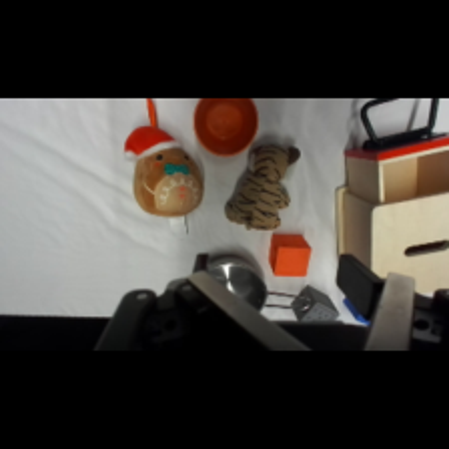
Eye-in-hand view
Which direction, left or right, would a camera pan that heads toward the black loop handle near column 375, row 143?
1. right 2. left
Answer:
1. right
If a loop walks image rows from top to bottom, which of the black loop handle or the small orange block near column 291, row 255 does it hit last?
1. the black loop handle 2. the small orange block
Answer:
2. the small orange block
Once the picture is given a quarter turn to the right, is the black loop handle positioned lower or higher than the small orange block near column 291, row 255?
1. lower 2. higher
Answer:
1. lower
